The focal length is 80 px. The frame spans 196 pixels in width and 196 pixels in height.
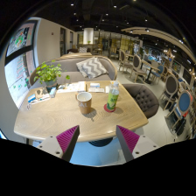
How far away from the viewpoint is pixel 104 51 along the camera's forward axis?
5.523 meters

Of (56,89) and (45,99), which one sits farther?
(56,89)

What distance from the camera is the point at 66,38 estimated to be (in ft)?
10.797

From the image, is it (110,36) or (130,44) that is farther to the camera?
(130,44)

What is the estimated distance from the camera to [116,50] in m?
5.419

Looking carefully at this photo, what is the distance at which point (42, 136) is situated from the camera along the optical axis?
1.079 feet

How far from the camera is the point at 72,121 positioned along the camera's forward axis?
0.453m

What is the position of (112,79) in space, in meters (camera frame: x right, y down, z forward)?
(0.260, -0.342, 1.380)

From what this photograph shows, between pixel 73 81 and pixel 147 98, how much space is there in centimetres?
120.9

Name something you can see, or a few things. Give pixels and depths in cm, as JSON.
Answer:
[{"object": "grey sofa", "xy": [71, 65], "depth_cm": 149.4}, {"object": "light wooden table", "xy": [61, 117], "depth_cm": 46.2}, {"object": "brown paper cup", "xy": [84, 102], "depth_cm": 42.7}, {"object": "green plastic bottle", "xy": [113, 95], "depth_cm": 45.1}, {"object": "potted green plant", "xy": [49, 74], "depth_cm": 56.4}, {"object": "grey chair", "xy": [142, 98], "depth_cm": 96.5}]

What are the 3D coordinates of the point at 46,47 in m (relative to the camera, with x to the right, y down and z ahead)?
(-1.645, -1.590, 1.568)

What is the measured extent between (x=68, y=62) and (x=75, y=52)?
2.672m

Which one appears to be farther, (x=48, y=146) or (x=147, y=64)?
(x=147, y=64)

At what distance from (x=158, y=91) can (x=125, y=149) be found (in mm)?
3123

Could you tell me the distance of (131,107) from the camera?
0.585m

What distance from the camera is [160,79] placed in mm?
3411

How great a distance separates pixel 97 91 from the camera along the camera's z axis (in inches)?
27.86

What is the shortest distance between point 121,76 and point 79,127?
2737 millimetres
